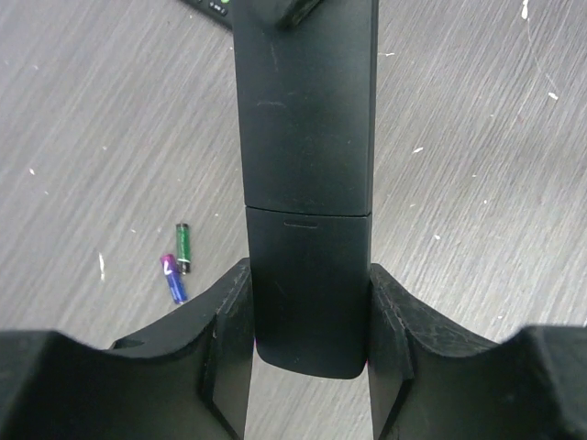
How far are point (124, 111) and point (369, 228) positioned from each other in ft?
1.149

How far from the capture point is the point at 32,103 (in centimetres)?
41.1

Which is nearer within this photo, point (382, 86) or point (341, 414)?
point (341, 414)

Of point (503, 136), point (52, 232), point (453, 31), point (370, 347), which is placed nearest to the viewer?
point (370, 347)

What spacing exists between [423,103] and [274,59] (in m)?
0.273

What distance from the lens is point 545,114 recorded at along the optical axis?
0.322 meters

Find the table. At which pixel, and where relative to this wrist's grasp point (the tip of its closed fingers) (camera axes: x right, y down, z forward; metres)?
[496, 183], offset (0.163, -0.049, 0.169)

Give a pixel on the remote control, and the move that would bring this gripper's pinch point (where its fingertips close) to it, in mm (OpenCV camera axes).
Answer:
[305,137], offset (-2, -41, -41)

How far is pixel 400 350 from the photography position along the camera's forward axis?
81 millimetres

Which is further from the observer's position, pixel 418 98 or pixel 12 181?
pixel 12 181

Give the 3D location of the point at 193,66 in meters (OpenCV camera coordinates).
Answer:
(-0.096, -0.148, 0.388)

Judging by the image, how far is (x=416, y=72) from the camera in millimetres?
349

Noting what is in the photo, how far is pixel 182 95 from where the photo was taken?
1.258 feet

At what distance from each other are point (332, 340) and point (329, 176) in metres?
0.053

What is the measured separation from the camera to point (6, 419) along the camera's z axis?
34 millimetres

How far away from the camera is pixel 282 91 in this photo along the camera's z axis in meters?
0.106

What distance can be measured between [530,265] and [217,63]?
330 mm

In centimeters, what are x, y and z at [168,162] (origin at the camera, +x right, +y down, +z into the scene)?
(-11.5, -5.3, 37.2)

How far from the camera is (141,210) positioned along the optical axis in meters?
0.368
